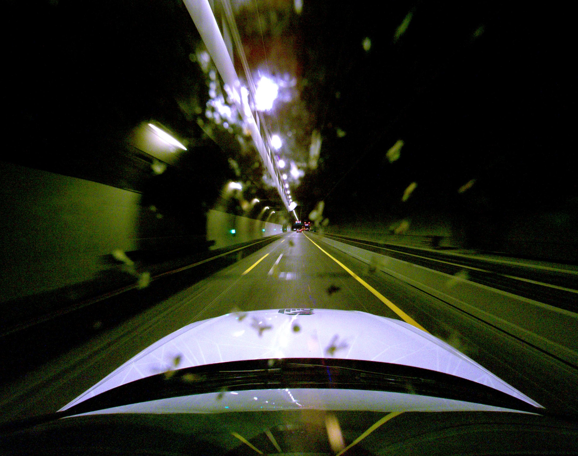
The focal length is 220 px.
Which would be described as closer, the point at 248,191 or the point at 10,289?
the point at 10,289

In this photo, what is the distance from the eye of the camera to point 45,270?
5.48 m

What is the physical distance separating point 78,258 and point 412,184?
19.3 meters

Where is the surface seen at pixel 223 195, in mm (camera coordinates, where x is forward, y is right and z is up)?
(16547, -5331, 2378)

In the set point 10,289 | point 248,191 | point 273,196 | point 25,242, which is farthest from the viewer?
point 273,196

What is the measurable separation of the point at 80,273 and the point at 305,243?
19.0m

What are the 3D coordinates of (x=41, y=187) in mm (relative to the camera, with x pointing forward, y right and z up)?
(5391, -6270, 967)

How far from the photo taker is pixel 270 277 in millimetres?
6887

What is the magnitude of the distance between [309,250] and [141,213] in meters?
10.1

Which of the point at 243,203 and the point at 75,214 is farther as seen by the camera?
the point at 243,203

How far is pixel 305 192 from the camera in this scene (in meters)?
39.0

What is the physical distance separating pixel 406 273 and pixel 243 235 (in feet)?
73.0

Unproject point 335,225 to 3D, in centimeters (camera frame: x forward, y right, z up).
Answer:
(5904, 1163, 39)

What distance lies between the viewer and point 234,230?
74.7ft

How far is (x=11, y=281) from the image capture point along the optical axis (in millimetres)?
4799

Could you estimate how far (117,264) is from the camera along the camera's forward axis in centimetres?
764

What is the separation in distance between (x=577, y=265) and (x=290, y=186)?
2727 cm

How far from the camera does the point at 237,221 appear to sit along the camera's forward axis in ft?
76.9

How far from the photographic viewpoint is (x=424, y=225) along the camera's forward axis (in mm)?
17584

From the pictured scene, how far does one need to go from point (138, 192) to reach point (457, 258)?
575 inches

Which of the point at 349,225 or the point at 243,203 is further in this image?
the point at 349,225

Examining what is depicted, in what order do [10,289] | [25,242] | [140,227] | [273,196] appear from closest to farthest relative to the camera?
[10,289] → [25,242] → [140,227] → [273,196]

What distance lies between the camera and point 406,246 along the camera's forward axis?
1716 cm
